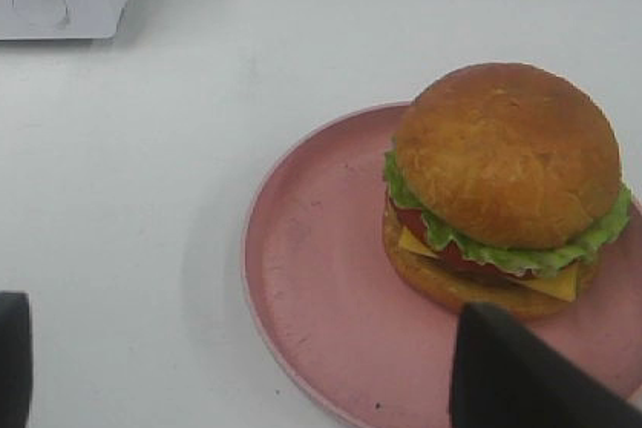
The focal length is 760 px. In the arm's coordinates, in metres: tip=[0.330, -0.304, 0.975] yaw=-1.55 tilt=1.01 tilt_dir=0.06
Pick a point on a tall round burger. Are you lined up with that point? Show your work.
Tall round burger: pixel (504, 180)
Where the gripper would land, going straight down: below the picture
Offset right in the picture ≈ 0.104 m
Offset up in the picture ≈ 0.137 m
Picture right, in the arm's axes = (cos(yaw), sin(yaw)) = (cos(-1.55), sin(-1.55)) = (0.021, -1.000)
Picture up, in the arm's axes = (-sin(yaw), cos(yaw)) = (1.000, 0.021)
Move = offset right × picture right + offset up × picture up = 0.104 × (0.021, -1.000) + 0.137 × (1.000, 0.021) = (0.139, -0.101) m
Goal = tip + move = (0.330, -0.304) + (0.139, -0.101) = (0.469, -0.405) m
Distance to move = √(0.139² + (-0.101)²) = 0.172 m
Lined up (within 0.02 m)? 0.172 ≥ 0.02, so no
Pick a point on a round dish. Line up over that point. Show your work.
Round dish: pixel (327, 272)
Where the gripper would land, going straight down: below the picture
Offset right in the picture ≈ 0.033 m
Offset up in the picture ≈ 0.143 m
Picture right, in the arm's axes = (cos(yaw), sin(yaw)) = (cos(-1.55), sin(-1.55)) = (0.021, -1.000)
Picture up, in the arm's axes = (-sin(yaw), cos(yaw)) = (1.000, 0.021)
Move = offset right × picture right + offset up × picture up = 0.033 × (0.021, -1.000) + 0.143 × (1.000, 0.021) = (0.144, -0.030) m
Goal = tip + move = (0.330, -0.304) + (0.144, -0.030) = (0.474, -0.334) m
Distance to move = √(0.144² + (-0.030)²) = 0.147 m
Lined up to begin with (within 0.02 m)? 0.147 ≥ 0.02, so no
